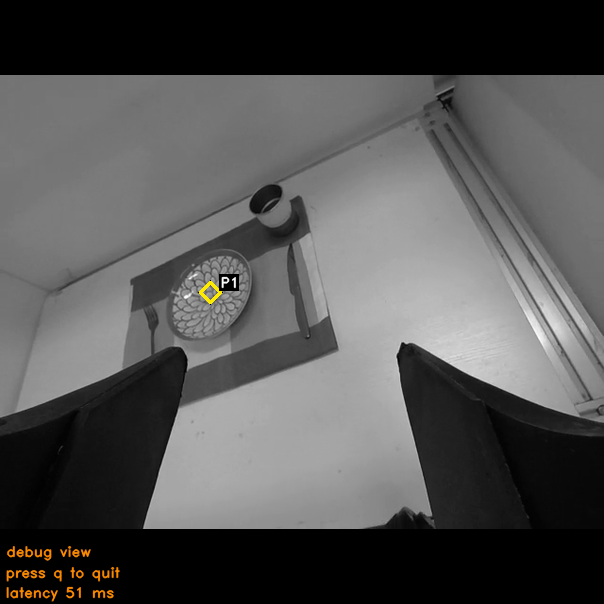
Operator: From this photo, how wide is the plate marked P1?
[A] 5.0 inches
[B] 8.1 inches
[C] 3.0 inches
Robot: B
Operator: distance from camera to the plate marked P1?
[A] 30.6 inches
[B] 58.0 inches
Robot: A
